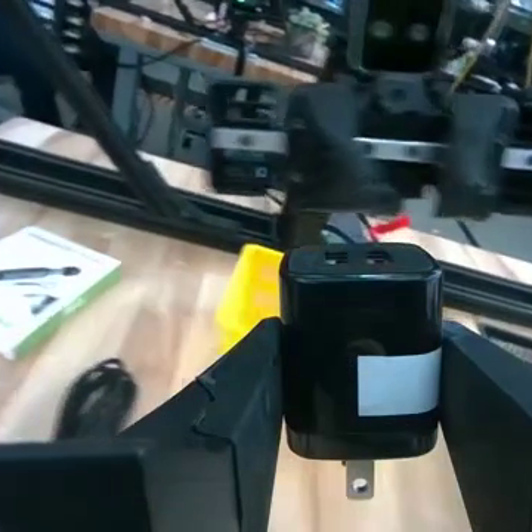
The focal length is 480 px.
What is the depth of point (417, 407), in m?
0.09
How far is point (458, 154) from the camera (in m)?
0.20
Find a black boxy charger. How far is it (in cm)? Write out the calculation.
Position in the image: (361, 288)
Opposite edges: (361, 244), (361, 458)
Size in pixels = 458 - 244 = 214 px
Actual size: about 4.4 cm
Distance from the camera = focal length * actual size / size in pixels = 480 * 4.4 / 214 = 9.9 cm
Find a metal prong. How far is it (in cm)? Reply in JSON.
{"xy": [361, 486], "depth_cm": 10.9}
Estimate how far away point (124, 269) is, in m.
0.41
